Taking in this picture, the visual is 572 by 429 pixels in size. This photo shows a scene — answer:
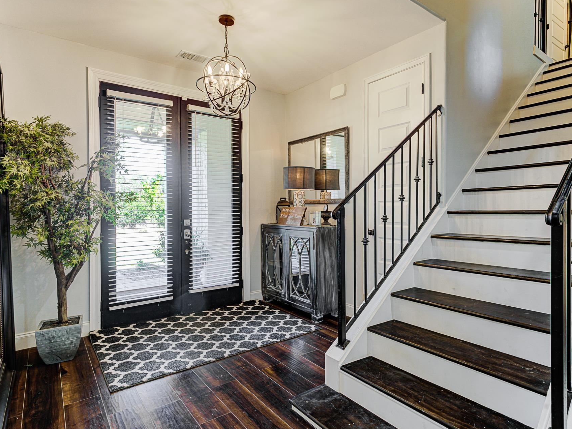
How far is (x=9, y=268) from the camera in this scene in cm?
282

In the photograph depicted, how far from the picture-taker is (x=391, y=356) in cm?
222

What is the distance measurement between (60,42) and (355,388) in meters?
3.79

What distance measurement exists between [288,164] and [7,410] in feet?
11.7

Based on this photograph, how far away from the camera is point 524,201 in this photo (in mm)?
2776

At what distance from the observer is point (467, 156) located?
10.5 feet

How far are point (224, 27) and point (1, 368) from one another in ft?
9.95

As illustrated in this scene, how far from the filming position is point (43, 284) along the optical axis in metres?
3.26

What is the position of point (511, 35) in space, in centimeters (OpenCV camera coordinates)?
(241, -191, 374)

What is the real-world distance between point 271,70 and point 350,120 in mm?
1056

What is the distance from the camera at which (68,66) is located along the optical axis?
3.39 meters

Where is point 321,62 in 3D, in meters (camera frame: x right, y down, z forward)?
(0.39, -1.63, 3.83)

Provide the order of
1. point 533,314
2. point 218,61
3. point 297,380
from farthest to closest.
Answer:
1. point 218,61
2. point 297,380
3. point 533,314

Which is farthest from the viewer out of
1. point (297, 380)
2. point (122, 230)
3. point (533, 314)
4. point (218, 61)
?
point (122, 230)

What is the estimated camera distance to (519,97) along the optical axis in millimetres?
3866

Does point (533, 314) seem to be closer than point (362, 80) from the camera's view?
Yes

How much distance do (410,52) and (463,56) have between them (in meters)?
0.46

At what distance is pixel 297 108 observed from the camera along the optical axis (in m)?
4.67

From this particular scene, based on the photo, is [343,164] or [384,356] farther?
[343,164]

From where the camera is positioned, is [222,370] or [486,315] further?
[222,370]

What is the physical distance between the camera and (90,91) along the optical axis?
11.4ft

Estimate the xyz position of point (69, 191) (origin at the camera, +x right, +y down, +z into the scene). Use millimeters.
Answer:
(-1729, -184, 2942)

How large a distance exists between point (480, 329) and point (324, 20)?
2.58m
